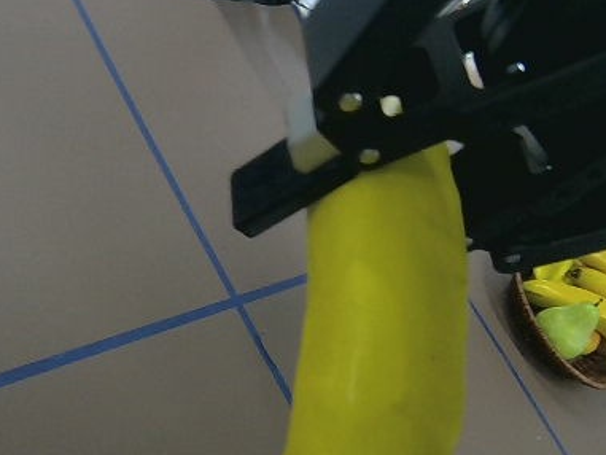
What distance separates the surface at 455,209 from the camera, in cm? 21.3 cm.
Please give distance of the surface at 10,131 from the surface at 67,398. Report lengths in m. 0.246 m.
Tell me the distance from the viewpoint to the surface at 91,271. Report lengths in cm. 60.4 cm.
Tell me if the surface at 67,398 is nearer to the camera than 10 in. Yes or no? No.
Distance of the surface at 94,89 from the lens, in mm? 729 mm.
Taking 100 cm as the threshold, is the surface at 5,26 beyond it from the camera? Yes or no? No.
